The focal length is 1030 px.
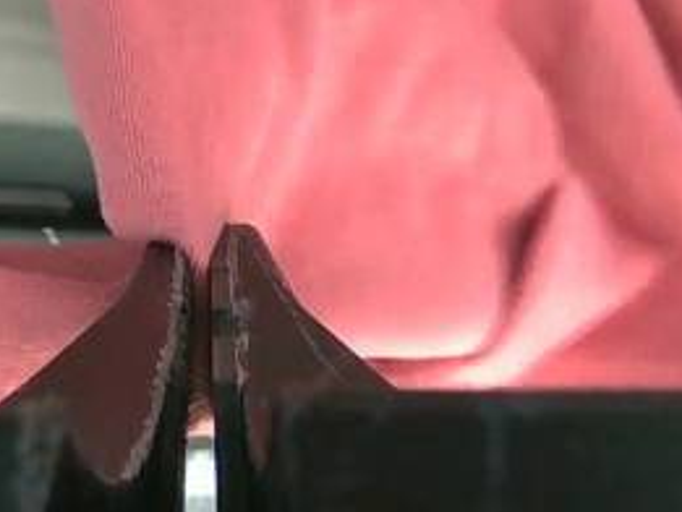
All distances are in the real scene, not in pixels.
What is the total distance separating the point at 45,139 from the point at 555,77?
149 mm

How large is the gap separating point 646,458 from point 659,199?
0.24 metres

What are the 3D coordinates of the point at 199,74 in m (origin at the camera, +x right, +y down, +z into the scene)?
(-0.022, -0.029, 0.160)

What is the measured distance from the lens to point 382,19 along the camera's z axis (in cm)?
24.6

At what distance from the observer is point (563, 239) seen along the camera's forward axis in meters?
0.27

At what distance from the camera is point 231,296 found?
0.11m

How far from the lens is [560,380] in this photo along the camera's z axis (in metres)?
0.28

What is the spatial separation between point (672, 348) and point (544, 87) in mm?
73

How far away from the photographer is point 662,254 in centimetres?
26.8

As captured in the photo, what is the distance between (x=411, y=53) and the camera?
253 mm

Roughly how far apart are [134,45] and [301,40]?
0.232 feet

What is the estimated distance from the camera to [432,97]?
258 millimetres

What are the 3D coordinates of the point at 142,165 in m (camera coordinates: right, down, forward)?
(-0.028, -0.013, 0.143)

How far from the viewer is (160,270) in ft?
0.40

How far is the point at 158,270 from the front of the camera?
12.2 cm

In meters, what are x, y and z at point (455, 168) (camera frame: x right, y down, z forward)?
(0.029, -0.023, 0.263)
